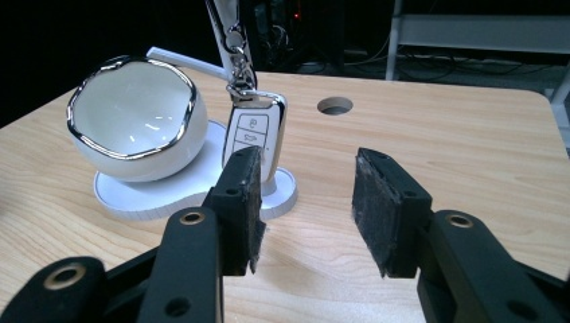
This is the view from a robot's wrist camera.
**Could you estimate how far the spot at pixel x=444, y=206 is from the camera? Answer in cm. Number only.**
26

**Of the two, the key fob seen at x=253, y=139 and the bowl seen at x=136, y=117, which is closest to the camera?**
key fob

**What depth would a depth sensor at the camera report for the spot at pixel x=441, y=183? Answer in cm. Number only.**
28

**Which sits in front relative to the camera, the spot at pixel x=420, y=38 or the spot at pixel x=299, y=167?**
spot at pixel x=299, y=167

